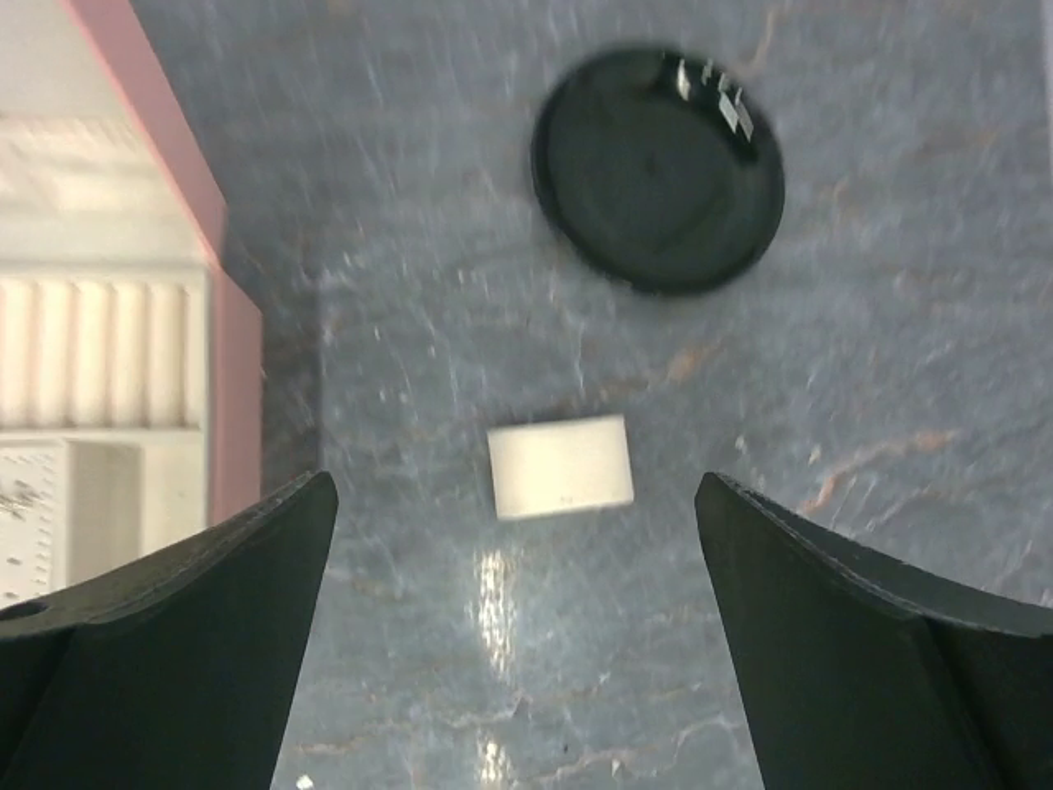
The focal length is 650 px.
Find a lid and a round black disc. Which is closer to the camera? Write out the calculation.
Lid: pixel (107, 181), depth ≈ 22.8 cm
Round black disc: pixel (655, 160), depth ≈ 37.4 cm
Compare the depths: 22.8 < 37.4
Closer to the camera: lid
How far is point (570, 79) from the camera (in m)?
0.359
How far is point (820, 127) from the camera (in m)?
0.404
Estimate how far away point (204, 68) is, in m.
0.342
